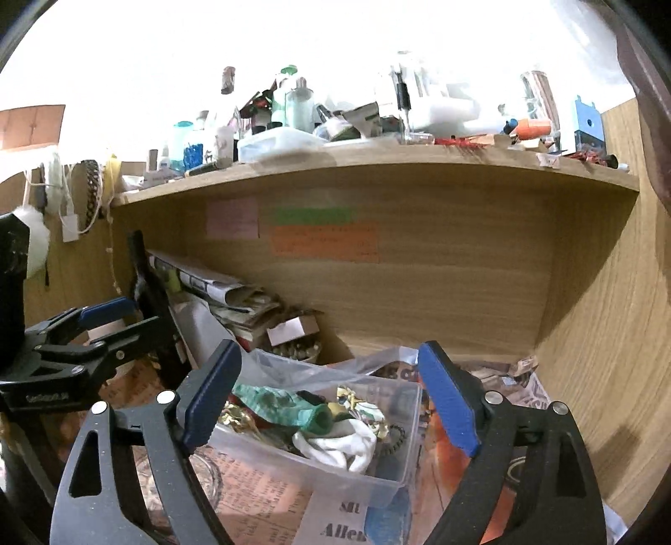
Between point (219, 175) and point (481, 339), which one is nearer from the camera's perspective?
point (219, 175)

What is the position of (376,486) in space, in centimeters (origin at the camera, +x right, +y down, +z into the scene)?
(4.3, 19.1, 17.7)

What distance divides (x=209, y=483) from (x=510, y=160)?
444 mm

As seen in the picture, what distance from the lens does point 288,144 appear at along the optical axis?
0.194 meters

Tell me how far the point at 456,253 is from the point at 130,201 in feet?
1.785

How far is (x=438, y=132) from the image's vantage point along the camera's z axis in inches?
8.08

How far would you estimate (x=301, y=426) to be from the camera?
23.9 cm

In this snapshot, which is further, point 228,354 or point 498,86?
point 498,86

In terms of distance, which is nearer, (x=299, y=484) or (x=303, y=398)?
(x=299, y=484)

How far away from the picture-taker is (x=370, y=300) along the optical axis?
1.502 ft

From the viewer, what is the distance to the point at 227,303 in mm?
418

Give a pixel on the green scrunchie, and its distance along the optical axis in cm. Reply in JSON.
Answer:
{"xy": [289, 409], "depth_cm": 25.9}

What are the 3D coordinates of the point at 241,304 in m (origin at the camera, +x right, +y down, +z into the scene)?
(-0.158, 0.049, 0.450)

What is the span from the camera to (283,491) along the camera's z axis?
0.216 m

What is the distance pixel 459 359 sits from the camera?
424mm

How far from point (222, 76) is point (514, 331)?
0.624 meters

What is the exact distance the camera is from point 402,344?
0.458 meters

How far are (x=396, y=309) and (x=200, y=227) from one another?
1.540 ft
